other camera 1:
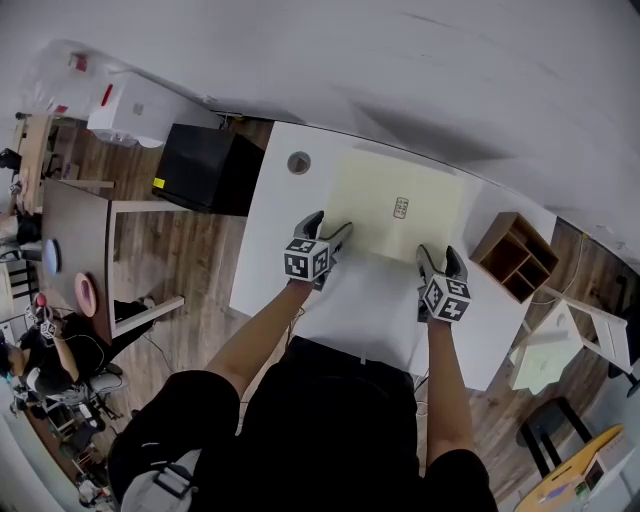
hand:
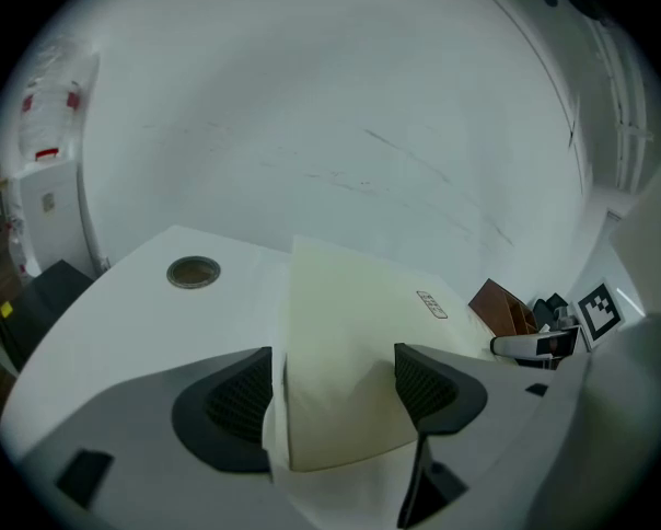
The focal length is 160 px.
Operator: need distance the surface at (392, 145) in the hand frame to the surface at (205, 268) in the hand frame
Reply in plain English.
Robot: 52.0 cm
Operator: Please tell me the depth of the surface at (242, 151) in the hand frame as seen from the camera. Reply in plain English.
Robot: Depth: 35.8 cm.
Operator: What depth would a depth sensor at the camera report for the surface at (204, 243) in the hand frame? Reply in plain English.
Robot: About 24.2 cm.
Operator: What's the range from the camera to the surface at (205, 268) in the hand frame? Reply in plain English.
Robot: About 19.8 cm from the camera.
